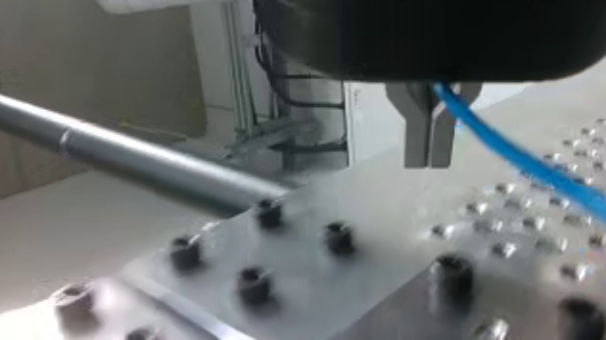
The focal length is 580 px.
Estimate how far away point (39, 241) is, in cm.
170.6
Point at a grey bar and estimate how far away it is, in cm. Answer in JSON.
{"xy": [116, 152], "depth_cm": 36.0}
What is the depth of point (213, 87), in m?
2.530
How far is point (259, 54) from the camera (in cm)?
198.8
